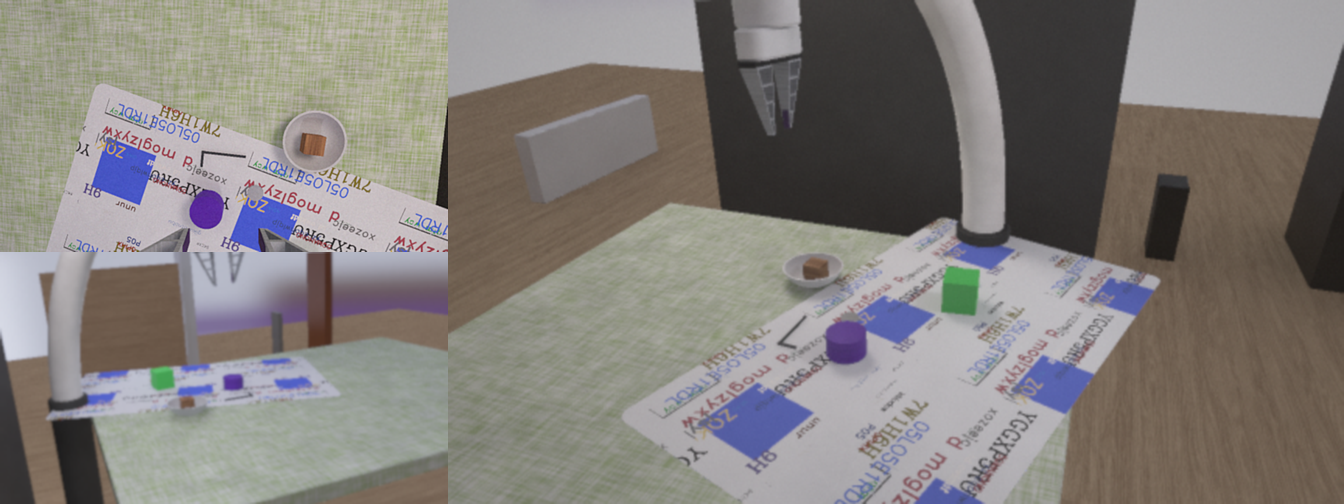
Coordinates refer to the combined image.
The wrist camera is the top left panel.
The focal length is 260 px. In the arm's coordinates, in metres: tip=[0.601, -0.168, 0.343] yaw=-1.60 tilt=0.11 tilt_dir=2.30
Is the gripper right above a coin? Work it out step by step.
Coin: pixel (255, 192)
Going straight down, the gripper lands at: (237, 150)
Error right in the picture: about 0.028 m
Error up in the picture: about -0.065 m
Picture right, in the arm's axes = (cos(yaw), sin(yaw)) = (cos(-1.60), sin(-1.60)) = (-0.029, -1.000)
Picture up, in the arm's axes = (-sin(yaw), cos(yaw)) = (1.000, -0.029)
Move = error right * picture right + error up * picture up = 0.028 * (-0.029, -1.000) + (-0.065) * (1.000, -0.029) = (-0.066, -0.026) m
Target = tip + move = (0.601, -0.168) + (-0.066, -0.026) = (0.535, -0.194) m
Length of the move = sqrt((-0.066)^2 + (-0.026)^2) = 0.071 m
Lined up (within 0.02 m)? 0.071 >= 0.02, so no
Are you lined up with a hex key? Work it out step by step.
Hex key: pixel (218, 154)
Going straight down, the gripper lands at: (237, 150)
Error right in the picture: about -0.028 m
Error up in the picture: about -0.006 m
Picture right, in the arm's axes = (cos(yaw), sin(yaw)) = (cos(-1.60), sin(-1.60)) = (-0.029, -1.000)
Picture up, in the arm's axes = (-sin(yaw), cos(yaw)) = (1.000, -0.029)
Move = error right * picture right + error up * picture up = -0.028 * (-0.029, -1.000) + (-0.006) * (1.000, -0.029) = (-0.005, 0.028) m
Target = tip + move = (0.601, -0.168) + (-0.005, 0.028) = (0.596, -0.140) m
Length of the move = sqrt((-0.005)^2 + 0.028^2) = 0.028 m
Lined up (within 0.02 m)? 0.028 >= 0.02, so no
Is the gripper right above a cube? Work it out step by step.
Cube: pixel (313, 144)
Going straight down, the gripper lands at: (237, 150)
Error right in the picture: about 0.106 m
Error up in the picture: about 0.016 m
Picture right, in the arm's axes = (cos(yaw), sin(yaw)) = (cos(-1.60), sin(-1.60)) = (-0.029, -1.000)
Picture up, in the arm's axes = (-sin(yaw), cos(yaw)) = (1.000, -0.029)
Move = error right * picture right + error up * picture up = 0.106 * (-0.029, -1.000) + 0.016 * (1.000, -0.029) = (0.013, -0.106) m
Target = tip + move = (0.601, -0.168) + (0.013, -0.106) = (0.614, -0.274) m
Length of the move = sqrt(0.013^2 + (-0.106)^2) = 0.107 m
Lined up (within 0.02 m)? 0.107 >= 0.02, so no
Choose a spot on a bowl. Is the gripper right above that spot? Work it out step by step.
Bowl: pixel (319, 127)
Going straight down, the gripper lands at: (237, 150)
Error right in the picture: about 0.121 m
Error up in the picture: about 0.037 m
Picture right, in the arm's axes = (cos(yaw), sin(yaw)) = (cos(-1.60), sin(-1.60)) = (-0.029, -1.000)
Picture up, in the arm's axes = (-sin(yaw), cos(yaw)) = (1.000, -0.029)
Move = error right * picture right + error up * picture up = 0.121 * (-0.029, -1.000) + 0.037 * (1.000, -0.029) = (0.033, -0.122) m
Target = tip + move = (0.601, -0.168) + (0.033, -0.122) = (0.634, -0.290) m
Length of the move = sqrt(0.033^2 + (-0.122)^2) = 0.126 m
Lined up (within 0.02 m)? 0.126 >= 0.02, so no
